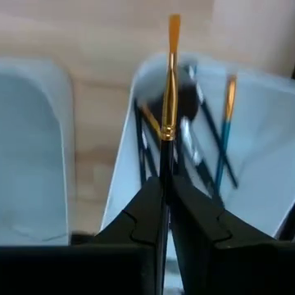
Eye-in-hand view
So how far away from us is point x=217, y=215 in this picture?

Around 7.2 cm.

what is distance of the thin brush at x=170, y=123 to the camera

Around 12.1 cm.

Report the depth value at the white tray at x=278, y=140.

Around 21.9 cm.

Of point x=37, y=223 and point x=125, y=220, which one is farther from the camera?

Point x=37, y=223.

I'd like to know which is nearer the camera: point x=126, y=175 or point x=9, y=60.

Point x=9, y=60.

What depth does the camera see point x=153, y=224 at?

Around 6.7 cm.

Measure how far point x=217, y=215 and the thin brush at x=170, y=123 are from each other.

Around 5.7 cm.

